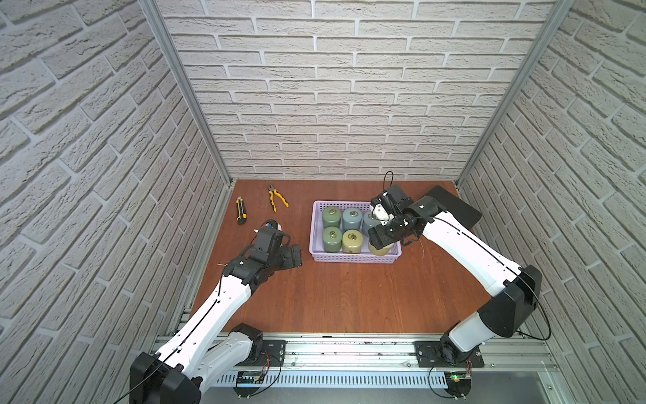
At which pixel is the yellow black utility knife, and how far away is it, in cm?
(241, 217), 106.8 cm
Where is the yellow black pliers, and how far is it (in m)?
(272, 191), 1.163 m
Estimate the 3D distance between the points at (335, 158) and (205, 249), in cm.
70.6
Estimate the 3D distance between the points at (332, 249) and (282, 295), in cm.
25.5
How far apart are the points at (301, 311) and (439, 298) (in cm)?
49.3
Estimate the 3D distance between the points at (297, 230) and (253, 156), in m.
0.420
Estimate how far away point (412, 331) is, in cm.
80.5
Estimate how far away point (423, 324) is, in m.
0.821
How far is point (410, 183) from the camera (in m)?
1.231
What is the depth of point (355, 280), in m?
0.908
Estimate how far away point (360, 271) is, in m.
0.935
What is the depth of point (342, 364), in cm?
74.9
